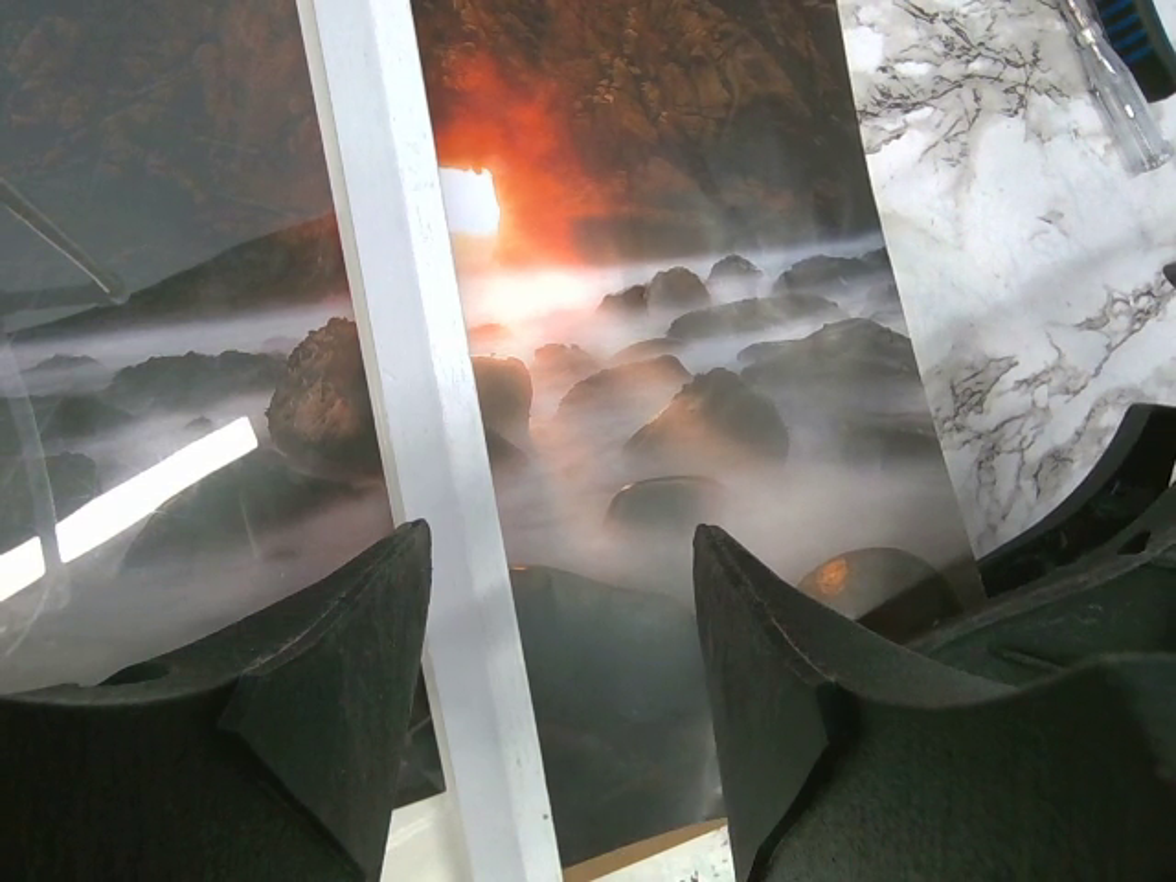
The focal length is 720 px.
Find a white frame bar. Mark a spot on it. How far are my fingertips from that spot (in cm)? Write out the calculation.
Where the fingertips would meet: pixel (561, 541), depth ≈ 14.9 cm
White frame bar: pixel (361, 41), depth ≈ 21.0 cm
Ahead = object depth - fingertip depth = 21.0 - 14.9 = 6.1 cm
Right of the fingertips ≈ -6.2 cm
Down from the fingertips ≈ -13.9 cm
Straight-line distance = √(ahead² + right² + down²) = √(6.1² + (-6.2)² + (-13.9)²) = 16.4 cm
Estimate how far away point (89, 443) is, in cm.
18.9
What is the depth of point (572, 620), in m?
0.23
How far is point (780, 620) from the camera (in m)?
0.09
